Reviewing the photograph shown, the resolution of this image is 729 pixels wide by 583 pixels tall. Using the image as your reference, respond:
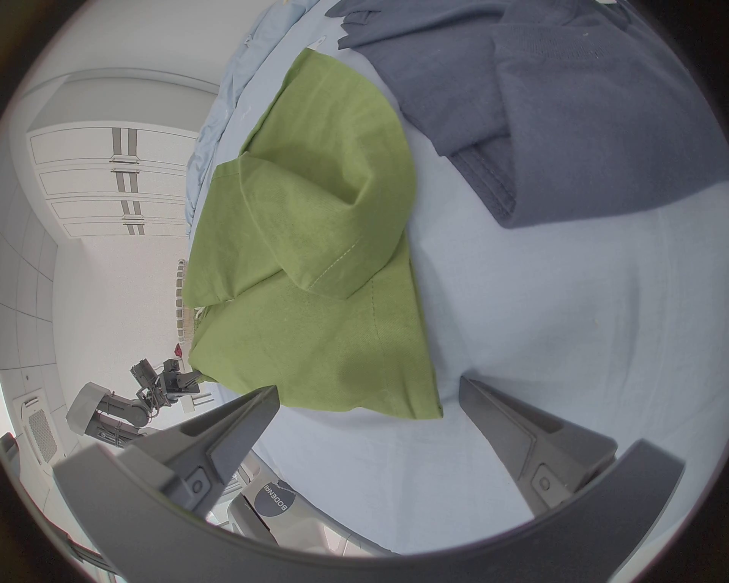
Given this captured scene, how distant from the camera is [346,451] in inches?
4.70

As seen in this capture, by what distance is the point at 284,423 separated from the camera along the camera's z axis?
0.182 metres

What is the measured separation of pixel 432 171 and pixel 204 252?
24.0cm

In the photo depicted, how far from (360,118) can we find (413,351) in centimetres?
11.3

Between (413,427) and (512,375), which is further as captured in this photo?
(413,427)

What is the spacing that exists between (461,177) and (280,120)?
16.7 centimetres

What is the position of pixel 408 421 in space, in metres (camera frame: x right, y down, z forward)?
(0.023, 0.064, 0.086)

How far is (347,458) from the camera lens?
120 mm

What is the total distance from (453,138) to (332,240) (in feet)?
0.213

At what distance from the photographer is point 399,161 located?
0.075 metres

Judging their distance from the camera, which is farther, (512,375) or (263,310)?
(263,310)

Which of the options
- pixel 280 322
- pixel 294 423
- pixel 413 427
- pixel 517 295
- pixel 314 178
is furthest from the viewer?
pixel 294 423

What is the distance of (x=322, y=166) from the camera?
108mm

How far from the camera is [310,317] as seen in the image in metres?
0.115

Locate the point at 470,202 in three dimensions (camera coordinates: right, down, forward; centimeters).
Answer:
(4.1, -3.4, 6.5)

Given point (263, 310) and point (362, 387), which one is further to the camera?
point (263, 310)

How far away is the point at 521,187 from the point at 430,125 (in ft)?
0.164

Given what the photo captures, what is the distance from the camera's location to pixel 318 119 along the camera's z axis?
0.350ft

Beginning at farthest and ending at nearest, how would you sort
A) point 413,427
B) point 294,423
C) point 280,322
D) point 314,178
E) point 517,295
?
1. point 294,423
2. point 280,322
3. point 314,178
4. point 413,427
5. point 517,295

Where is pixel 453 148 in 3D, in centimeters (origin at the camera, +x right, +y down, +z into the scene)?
(3.5, -5.6, 6.2)

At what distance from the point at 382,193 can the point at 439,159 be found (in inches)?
1.17

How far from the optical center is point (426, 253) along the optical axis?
78 millimetres

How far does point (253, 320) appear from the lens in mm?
157
